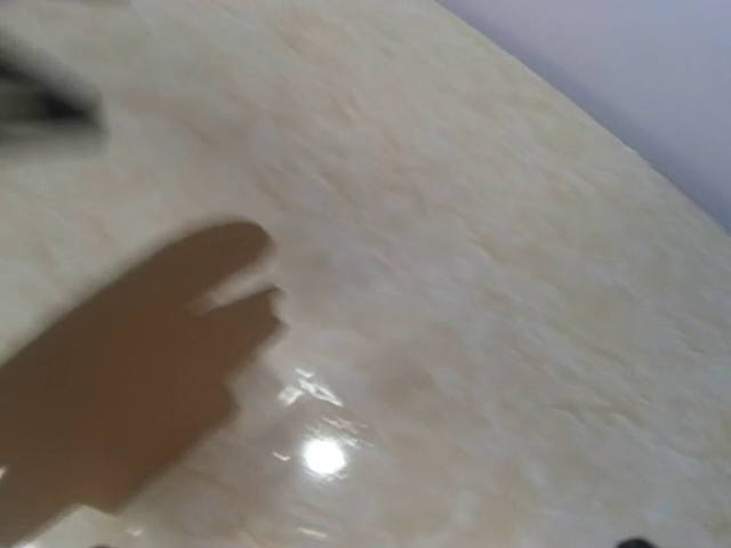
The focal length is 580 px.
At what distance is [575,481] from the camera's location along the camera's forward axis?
371 millimetres

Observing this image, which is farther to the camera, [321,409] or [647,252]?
[647,252]

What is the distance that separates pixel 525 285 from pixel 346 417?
7.02 inches

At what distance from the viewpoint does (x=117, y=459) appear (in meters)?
0.297

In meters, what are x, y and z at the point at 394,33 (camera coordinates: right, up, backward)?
(0.039, 0.271, -0.627)

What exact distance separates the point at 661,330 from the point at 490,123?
25.3 centimetres

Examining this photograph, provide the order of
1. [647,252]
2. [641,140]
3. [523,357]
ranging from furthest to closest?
[641,140]
[647,252]
[523,357]

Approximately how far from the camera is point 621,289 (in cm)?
45.7

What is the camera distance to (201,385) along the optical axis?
1.014ft

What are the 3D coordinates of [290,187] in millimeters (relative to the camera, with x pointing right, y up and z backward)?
(-60, 75, -498)

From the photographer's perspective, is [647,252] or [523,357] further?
[647,252]

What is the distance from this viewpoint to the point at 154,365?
0.837ft

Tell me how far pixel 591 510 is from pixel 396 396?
15.4cm

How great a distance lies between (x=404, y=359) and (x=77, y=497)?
23.5 cm

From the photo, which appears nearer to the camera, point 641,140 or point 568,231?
point 568,231

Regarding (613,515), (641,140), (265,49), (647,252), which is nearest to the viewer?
(613,515)

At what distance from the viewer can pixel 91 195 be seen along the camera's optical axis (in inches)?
19.11

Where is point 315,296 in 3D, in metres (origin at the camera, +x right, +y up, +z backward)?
(-0.033, -0.017, -0.442)

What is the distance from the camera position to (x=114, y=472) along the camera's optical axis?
30.6cm

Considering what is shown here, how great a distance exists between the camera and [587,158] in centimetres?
53.7

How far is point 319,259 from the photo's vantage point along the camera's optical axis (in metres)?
0.460

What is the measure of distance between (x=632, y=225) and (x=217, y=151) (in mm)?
381

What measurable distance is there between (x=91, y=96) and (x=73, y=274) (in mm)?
221
